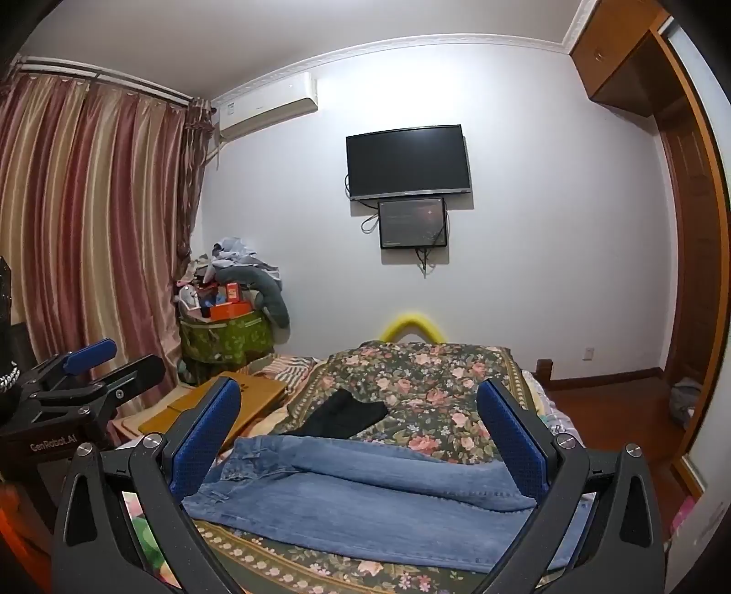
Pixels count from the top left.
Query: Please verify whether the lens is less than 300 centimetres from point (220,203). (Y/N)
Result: Y
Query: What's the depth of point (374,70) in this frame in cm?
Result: 146
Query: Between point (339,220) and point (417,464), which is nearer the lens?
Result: point (417,464)
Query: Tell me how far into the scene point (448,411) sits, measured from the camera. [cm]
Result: 63
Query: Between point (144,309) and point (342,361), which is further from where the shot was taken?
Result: point (144,309)
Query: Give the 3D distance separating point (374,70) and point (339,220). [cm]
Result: 115
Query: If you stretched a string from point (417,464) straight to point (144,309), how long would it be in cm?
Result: 179
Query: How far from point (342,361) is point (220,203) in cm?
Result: 175
